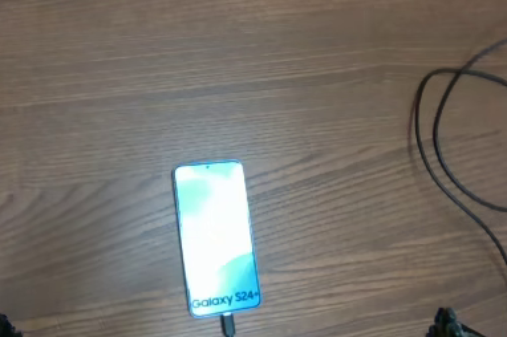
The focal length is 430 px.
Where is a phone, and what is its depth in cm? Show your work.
Position in the image: (215, 239)
Edges: (206, 162), (226, 314)
Size in pixels = √((226 - 206)² + (314 - 162)²) = 153 px
Physical size ≈ 15.9 cm
Distance = focal length × physical size / size in pixels = 430 × 15.9 / 153 = 44.7 cm
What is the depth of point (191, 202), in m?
0.455
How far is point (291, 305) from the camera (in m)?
0.466
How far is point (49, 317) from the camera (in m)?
0.414
